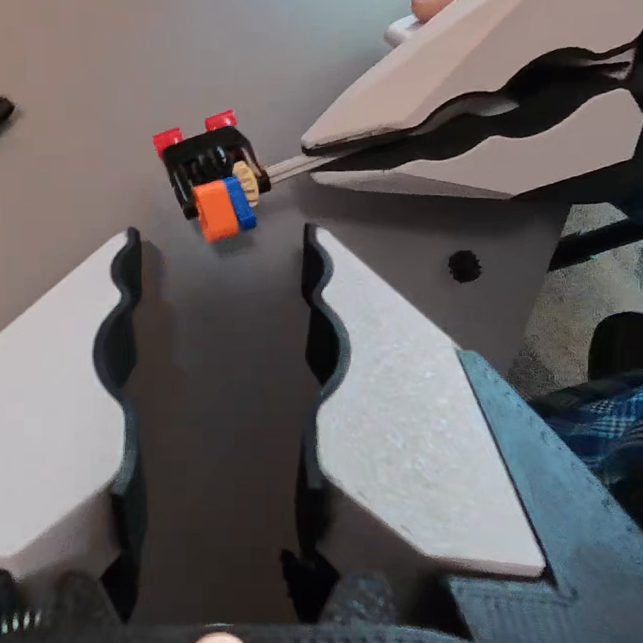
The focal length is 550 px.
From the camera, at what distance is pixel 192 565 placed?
0.482 ft

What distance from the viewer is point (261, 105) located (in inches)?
7.82

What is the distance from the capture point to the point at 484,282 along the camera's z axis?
0.834 feet

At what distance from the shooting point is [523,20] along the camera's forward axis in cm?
14.1

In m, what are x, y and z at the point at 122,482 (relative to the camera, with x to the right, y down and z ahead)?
(-0.027, 0.021, 0.069)

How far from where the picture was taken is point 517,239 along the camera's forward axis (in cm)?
27.8

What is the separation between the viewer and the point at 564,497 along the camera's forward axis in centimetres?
7.7

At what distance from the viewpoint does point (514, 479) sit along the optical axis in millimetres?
78

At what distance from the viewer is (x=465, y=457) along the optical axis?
8.0cm

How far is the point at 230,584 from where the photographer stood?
153mm
